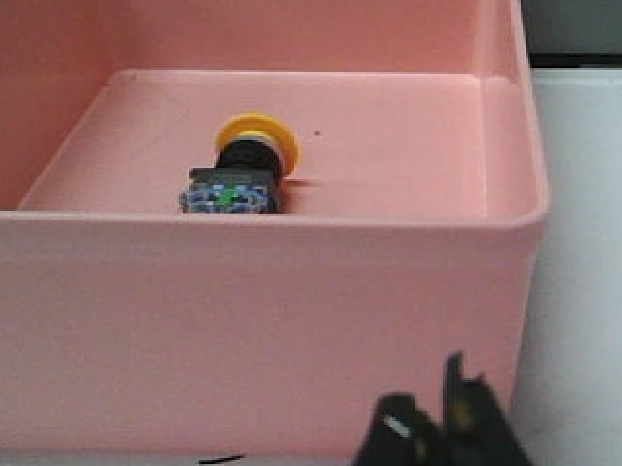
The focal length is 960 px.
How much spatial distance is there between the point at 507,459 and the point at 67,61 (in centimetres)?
46.8

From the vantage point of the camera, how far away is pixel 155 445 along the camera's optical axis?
0.331 metres

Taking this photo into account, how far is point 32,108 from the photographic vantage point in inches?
18.99

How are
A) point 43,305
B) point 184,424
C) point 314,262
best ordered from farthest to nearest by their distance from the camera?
point 184,424
point 43,305
point 314,262

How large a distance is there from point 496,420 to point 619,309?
299mm

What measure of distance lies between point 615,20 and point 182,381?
1.234 ft

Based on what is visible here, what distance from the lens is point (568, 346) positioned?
365mm

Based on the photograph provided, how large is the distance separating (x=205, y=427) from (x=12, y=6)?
0.245 meters

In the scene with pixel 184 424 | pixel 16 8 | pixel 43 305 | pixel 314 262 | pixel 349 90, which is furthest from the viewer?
pixel 349 90

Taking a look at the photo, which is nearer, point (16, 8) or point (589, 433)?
point (589, 433)

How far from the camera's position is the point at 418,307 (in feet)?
0.914

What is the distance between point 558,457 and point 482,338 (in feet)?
0.213

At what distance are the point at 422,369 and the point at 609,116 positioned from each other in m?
0.278

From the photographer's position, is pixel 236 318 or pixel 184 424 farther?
pixel 184 424

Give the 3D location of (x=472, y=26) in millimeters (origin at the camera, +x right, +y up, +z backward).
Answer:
(93, 119, -543)

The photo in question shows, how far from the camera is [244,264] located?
27.6 centimetres

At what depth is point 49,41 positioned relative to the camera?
0.502 m

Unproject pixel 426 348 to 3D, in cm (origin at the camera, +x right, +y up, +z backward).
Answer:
(3.5, -3.5, -28.8)

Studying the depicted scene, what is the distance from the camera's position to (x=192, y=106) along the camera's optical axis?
54.4 cm

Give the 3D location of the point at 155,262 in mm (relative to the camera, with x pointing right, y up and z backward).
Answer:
(-44, -8, -280)

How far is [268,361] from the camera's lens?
30.0 cm

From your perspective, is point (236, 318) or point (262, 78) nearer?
point (236, 318)

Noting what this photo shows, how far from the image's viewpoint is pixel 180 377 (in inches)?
12.13
